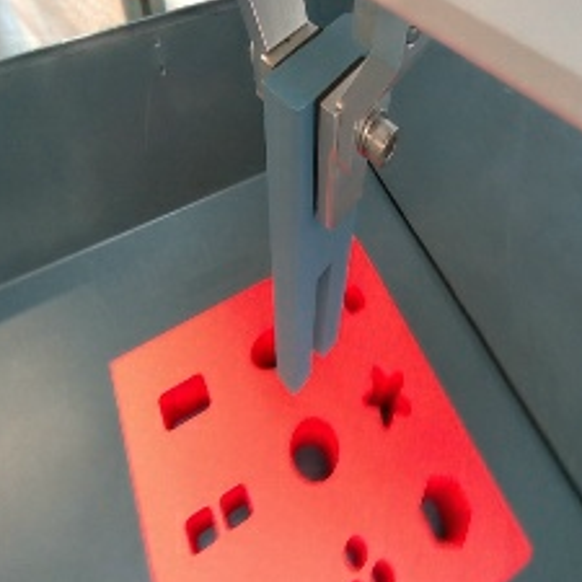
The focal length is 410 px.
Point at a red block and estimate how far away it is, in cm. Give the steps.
Pixel: (366, 479)
Endpoints: (148, 552), (449, 401)
Size in the image = √((449 - 148)² + (552 - 401)²) = 337 px
True size ≈ 22.6 cm
Depth = focal length · true size / size in the image = 410 · 22.6 / 337 = 27.5 cm
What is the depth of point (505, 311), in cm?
37.2
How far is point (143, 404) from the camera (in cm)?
29.8
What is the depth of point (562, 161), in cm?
34.9
